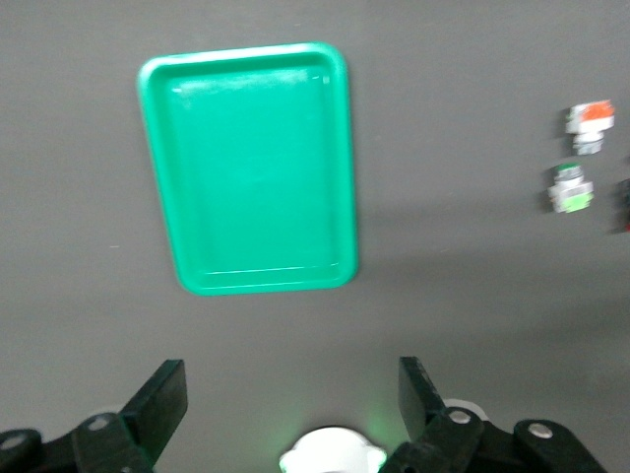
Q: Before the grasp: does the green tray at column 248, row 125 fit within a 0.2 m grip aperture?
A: no
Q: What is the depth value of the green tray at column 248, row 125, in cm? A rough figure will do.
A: 52
